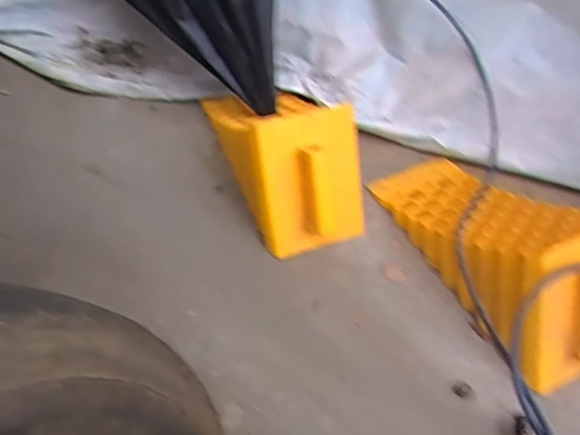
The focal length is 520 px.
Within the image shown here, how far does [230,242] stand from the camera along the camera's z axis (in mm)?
924

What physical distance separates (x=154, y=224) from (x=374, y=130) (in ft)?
1.669

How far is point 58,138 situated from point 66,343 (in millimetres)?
857

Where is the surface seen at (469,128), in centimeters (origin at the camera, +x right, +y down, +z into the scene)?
(39.0, -19.4, 116.4)

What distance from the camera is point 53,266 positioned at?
3.007 feet

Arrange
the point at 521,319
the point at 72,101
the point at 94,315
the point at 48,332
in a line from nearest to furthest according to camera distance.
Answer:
1. the point at 48,332
2. the point at 94,315
3. the point at 521,319
4. the point at 72,101

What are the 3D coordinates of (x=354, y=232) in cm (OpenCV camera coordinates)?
(11.5, 2.7, 95.4)

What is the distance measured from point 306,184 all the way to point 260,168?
0.274ft

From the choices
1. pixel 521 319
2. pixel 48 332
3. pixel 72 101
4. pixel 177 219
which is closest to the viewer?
pixel 48 332

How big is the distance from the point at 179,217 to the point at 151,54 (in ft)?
1.755

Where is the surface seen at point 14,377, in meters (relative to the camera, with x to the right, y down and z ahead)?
(-0.153, 0.089, 0.282)

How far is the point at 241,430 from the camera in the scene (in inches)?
29.73

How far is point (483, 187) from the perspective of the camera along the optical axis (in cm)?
103.7

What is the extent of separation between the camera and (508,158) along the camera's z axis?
113.2 cm

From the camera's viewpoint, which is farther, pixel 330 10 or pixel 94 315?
pixel 330 10

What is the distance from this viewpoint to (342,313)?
0.891 meters

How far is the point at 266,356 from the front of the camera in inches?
32.57

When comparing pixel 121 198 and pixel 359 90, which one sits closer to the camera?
pixel 121 198

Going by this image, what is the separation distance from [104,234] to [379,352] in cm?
53.5

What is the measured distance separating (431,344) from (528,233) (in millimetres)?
234

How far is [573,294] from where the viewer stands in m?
0.779

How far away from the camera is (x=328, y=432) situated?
0.769 meters

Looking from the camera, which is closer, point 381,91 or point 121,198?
point 121,198
